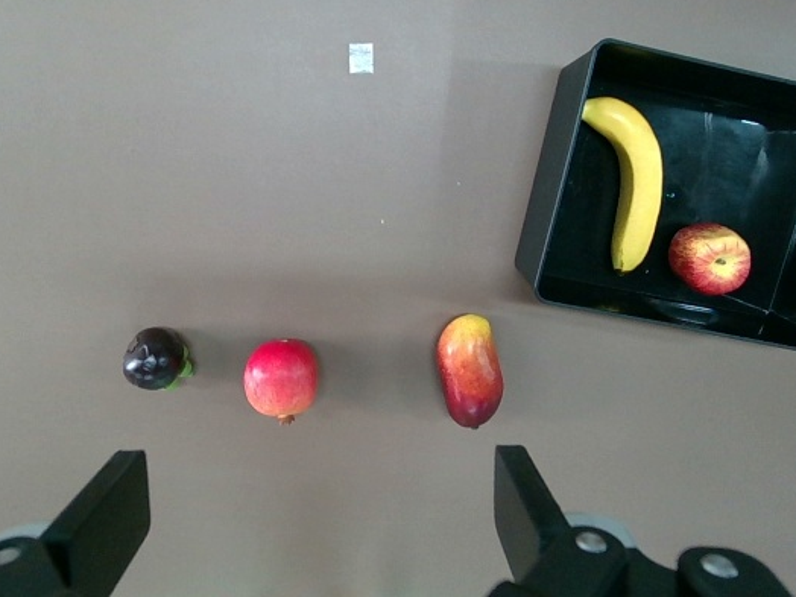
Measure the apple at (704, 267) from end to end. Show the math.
True size ≈ 6.9 cm
Edges: (694, 289), (725, 227)
Apparent size = sqrt((725 - 694)^2 + (289 - 227)^2) = 69 px
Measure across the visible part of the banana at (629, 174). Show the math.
True size ≈ 16.4 cm
Edges: (614, 98), (646, 254)
Apparent size = sqrt((646 - 614)^2 + (254 - 98)^2) = 159 px
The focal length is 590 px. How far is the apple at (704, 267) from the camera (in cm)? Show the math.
Depth = focal length * true size / apparent size = 590 * 6.9 / 69 = 59.0 cm
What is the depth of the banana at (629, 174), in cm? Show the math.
Depth = focal length * true size / apparent size = 590 * 16.4 / 159 = 60.9 cm
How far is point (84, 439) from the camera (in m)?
0.652
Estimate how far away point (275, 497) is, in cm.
67.3
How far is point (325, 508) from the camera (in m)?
0.678
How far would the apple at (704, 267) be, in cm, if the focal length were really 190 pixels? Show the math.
Depth = focal length * true size / apparent size = 190 * 6.9 / 69 = 19.0 cm
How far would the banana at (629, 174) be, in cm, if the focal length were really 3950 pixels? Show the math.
Depth = focal length * true size / apparent size = 3950 * 16.4 / 159 = 407.4 cm
